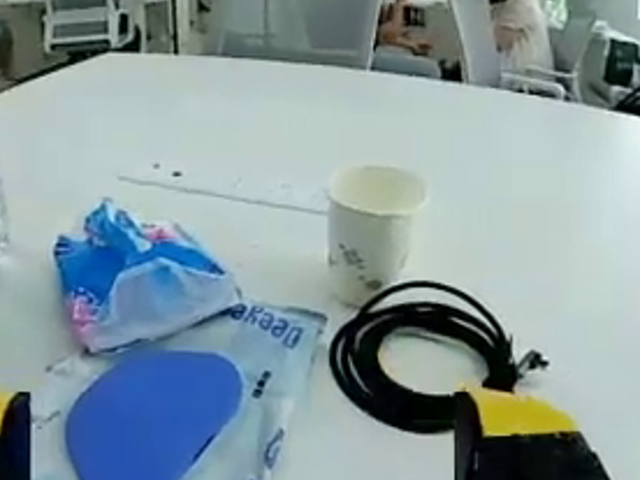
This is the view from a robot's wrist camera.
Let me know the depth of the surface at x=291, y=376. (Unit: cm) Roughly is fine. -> 28
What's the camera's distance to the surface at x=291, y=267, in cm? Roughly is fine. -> 39
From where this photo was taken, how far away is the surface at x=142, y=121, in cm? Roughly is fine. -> 66
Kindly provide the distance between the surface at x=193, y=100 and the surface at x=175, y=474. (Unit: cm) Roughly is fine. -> 65
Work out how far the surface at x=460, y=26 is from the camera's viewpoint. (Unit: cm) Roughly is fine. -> 158
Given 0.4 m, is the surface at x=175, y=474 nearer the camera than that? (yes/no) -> yes
